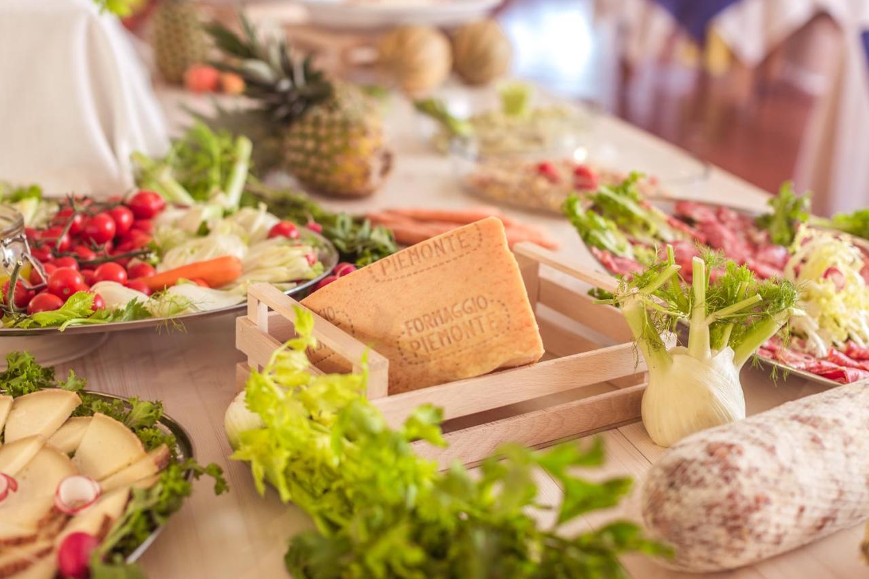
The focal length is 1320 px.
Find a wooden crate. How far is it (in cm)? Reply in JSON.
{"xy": [504, 396], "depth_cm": 113.3}
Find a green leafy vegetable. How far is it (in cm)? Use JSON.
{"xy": [411, 489], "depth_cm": 93.8}
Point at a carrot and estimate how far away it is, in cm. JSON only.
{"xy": [199, 272], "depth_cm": 134.1}
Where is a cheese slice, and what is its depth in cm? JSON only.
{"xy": [437, 309], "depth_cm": 111.7}
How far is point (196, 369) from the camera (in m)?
1.320
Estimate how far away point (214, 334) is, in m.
1.401
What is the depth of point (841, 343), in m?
1.298
